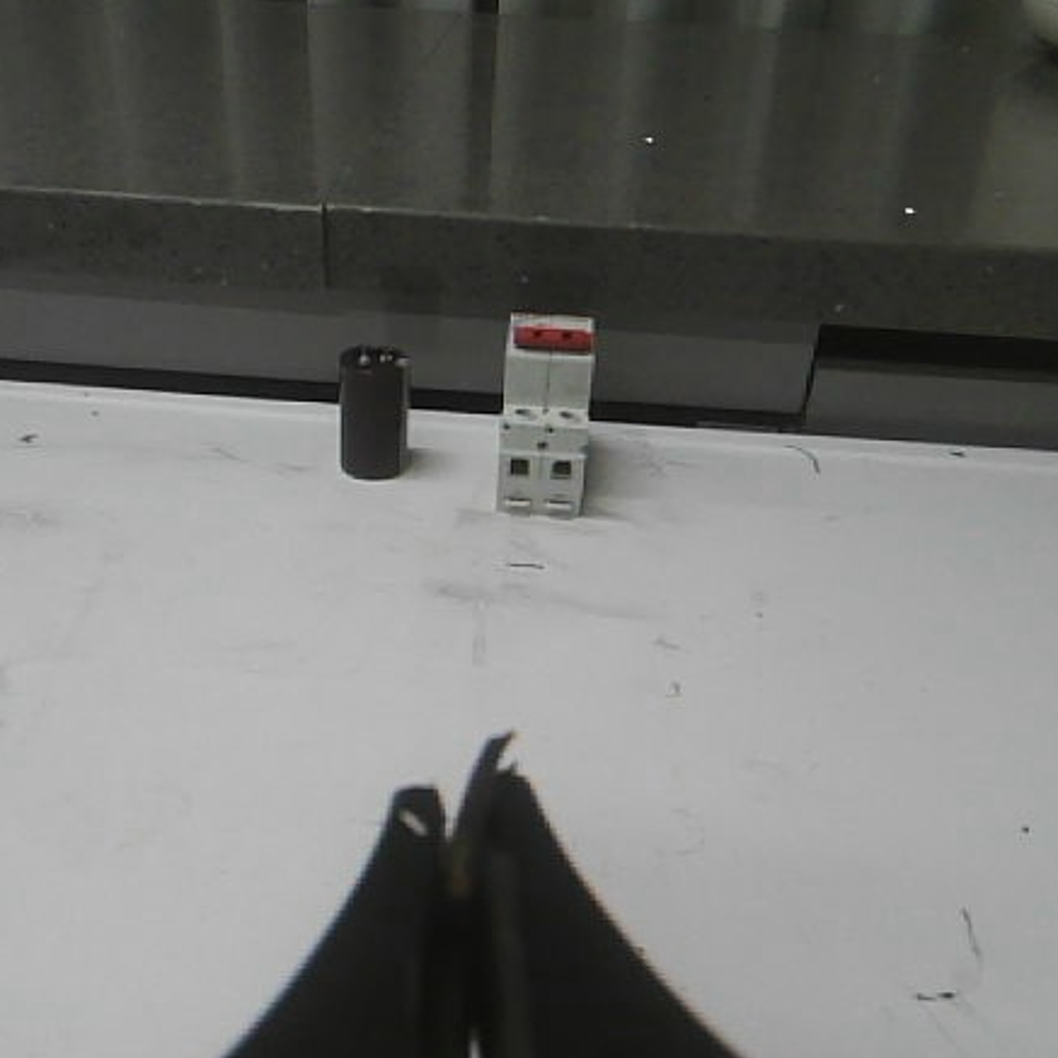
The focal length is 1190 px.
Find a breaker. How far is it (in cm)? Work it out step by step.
Position in the image: (545, 388)
Endpoints: (538, 513), (554, 315)
Size in pixels = sqrt((554 - 538)^2 + (513 - 315)^2) = 199 px
Real size ≈ 8.1 cm
Depth = focal length * real size / size in pixels = 1190 * 8.1 / 199 = 48.4 cm
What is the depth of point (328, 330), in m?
0.568
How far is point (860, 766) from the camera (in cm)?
37.1
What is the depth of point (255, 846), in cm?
33.6
